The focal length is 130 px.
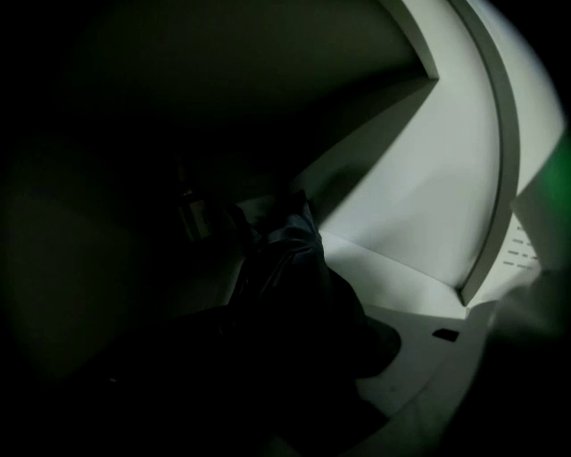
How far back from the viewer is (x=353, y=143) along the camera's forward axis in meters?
0.140

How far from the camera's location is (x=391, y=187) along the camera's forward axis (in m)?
0.123

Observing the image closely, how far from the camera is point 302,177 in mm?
257

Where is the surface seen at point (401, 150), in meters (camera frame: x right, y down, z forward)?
(0.113, -0.079, 0.098)

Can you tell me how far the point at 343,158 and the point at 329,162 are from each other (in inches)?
1.07

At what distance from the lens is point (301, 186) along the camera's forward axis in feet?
0.890

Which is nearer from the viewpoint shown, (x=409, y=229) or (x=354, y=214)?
(x=409, y=229)

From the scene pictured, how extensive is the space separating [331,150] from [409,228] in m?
0.145

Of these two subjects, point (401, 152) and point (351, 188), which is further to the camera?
point (351, 188)

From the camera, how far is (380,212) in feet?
0.479

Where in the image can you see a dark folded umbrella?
(290, 258)

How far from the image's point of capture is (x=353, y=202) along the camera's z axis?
0.583 feet

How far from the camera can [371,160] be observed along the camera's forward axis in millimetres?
131

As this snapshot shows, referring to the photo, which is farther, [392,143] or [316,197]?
[316,197]

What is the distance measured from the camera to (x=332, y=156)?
0.581ft

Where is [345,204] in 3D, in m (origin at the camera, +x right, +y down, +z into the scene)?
(0.089, -0.038, 0.192)

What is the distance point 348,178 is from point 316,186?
2.79 inches

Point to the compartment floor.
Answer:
[401, 277]

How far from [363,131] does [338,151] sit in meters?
0.045
